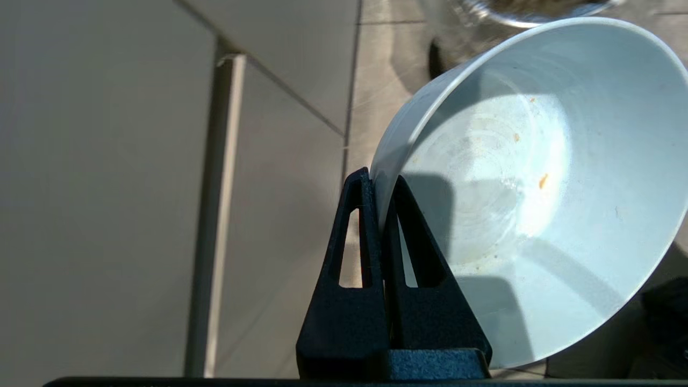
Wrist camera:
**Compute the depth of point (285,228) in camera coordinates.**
40.9 cm.

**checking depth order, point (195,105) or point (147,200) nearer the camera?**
Point (147,200).

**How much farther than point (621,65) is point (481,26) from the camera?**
22.0 cm.

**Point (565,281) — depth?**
18.5 cm.

